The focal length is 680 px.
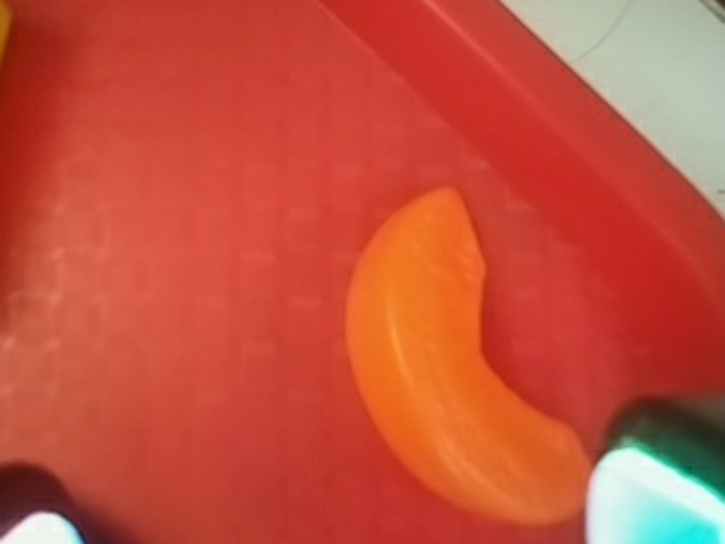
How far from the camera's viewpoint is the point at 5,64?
0.405 ft

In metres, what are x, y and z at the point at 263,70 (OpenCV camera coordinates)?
(-0.019, -0.038, 0.127)

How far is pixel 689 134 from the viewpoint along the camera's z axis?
5.30 inches

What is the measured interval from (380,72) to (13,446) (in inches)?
3.75

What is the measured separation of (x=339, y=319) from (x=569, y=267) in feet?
0.144

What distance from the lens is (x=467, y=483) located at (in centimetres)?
10.7

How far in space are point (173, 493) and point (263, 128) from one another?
0.222 ft

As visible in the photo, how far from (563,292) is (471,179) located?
27mm

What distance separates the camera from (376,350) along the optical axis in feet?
0.368

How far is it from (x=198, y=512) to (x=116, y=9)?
0.310 feet

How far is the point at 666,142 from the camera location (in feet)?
0.440

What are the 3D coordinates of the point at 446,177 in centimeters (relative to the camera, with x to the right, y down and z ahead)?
(1.6, -1.8, 12.7)

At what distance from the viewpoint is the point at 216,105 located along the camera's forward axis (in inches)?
4.96

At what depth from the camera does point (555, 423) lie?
0.115 metres

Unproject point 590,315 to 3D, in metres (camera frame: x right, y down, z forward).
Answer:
(0.042, 0.008, 0.126)

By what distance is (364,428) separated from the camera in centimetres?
12.1

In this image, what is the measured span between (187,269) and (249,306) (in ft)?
0.043

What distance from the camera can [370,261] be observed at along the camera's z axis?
0.387 ft
